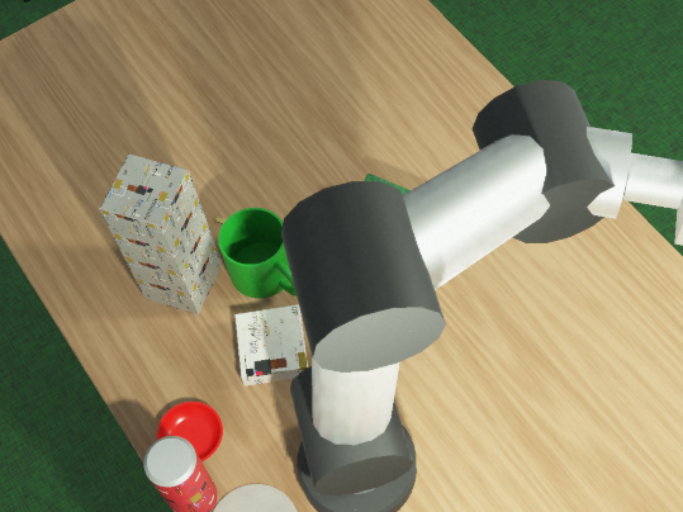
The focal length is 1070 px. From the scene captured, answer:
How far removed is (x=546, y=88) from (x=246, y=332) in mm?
490

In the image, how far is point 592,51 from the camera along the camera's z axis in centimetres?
247.5

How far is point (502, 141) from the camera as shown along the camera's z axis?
90.7 cm

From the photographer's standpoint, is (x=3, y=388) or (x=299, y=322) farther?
(x=3, y=388)

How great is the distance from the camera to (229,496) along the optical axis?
117.8 centimetres

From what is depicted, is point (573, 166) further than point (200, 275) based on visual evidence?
No

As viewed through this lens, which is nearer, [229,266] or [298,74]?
[229,266]

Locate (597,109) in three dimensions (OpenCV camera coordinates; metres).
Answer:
(0.574, -0.328, 2.396)

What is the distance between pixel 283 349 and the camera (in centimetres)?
123.4

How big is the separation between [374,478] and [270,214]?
361 millimetres

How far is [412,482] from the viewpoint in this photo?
114.4 centimetres

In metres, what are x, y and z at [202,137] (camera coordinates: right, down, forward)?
(-0.184, -0.157, 1.419)

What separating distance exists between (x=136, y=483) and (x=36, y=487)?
19.5 centimetres

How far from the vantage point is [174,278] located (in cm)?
121.7

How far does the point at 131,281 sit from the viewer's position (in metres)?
1.321

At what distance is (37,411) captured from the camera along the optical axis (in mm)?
2136

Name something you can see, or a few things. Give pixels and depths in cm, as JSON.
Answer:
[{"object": "mug", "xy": [252, 246], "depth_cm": 132.9}, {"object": "bowl", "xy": [193, 427], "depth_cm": 122.0}, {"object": "box", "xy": [162, 232], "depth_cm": 111.9}]

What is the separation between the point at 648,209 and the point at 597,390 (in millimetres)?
1139
